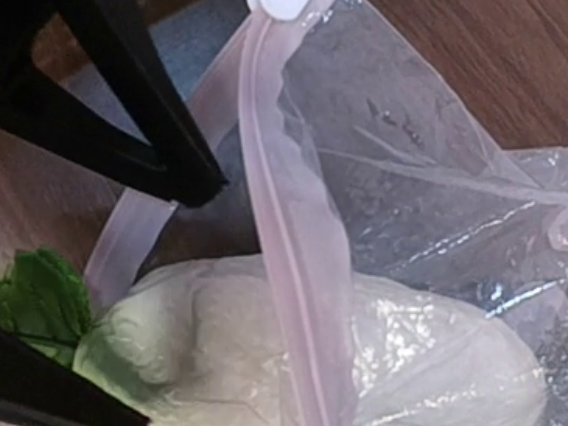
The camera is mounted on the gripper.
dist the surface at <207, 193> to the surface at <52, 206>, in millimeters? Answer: 88 mm
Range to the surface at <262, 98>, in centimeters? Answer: 12 cm
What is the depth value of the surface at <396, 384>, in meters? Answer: 0.11 m
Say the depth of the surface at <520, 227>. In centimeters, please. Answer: 17 cm
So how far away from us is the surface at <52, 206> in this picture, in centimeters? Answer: 19 cm
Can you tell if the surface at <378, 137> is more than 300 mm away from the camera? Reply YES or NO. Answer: NO
